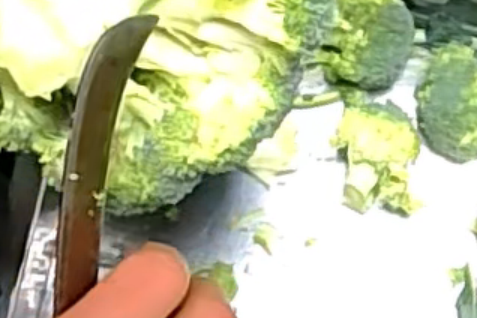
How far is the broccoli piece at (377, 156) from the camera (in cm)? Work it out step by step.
Opposite edges: (364, 97), (364, 212)
Real size ≈ 6.8 cm
Apparent size = 212 - 97 = 115 px
Focal length ≈ 870 px
Distance = focal length × real size / apparent size = 870 × 6.8 / 115 = 51.4 cm
